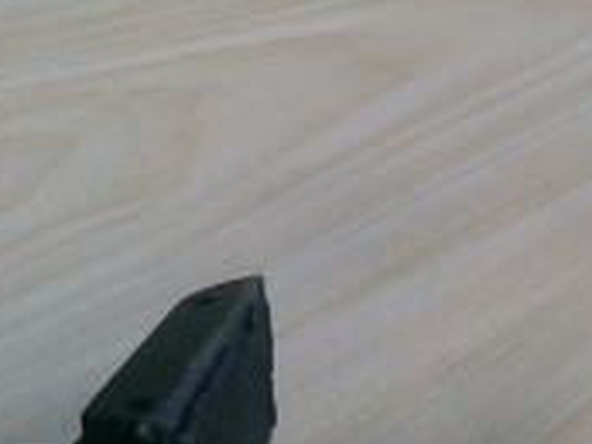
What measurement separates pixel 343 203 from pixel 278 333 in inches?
1.44

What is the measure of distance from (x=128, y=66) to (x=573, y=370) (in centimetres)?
12.3

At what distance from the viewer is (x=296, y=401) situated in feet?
0.46

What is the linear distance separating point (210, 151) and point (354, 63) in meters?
0.05

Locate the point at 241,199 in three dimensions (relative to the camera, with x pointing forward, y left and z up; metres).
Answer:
(0.167, 0.011, 0.005)

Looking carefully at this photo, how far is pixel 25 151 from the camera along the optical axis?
0.17 meters

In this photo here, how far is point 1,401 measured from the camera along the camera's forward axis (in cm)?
13.6

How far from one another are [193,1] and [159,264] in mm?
79

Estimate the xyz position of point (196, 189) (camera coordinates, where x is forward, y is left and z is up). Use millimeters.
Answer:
(167, 21, 7)

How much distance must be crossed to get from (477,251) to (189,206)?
64 millimetres

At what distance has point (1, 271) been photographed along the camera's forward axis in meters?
0.15

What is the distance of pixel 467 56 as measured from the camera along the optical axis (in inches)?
8.06

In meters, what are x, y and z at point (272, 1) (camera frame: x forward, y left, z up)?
(0.205, 0.005, 0.058)

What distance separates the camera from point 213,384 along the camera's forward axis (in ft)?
0.25

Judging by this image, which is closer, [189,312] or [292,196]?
[189,312]

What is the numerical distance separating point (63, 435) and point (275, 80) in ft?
0.32

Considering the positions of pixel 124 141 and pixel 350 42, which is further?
pixel 350 42

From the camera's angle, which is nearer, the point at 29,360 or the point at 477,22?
the point at 29,360

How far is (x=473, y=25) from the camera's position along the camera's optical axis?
0.697 feet

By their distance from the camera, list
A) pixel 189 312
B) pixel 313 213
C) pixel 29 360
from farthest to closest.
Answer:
pixel 313 213, pixel 29 360, pixel 189 312

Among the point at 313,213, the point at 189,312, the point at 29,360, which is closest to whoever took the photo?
the point at 189,312

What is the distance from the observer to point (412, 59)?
20.0 cm

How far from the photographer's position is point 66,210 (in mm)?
160
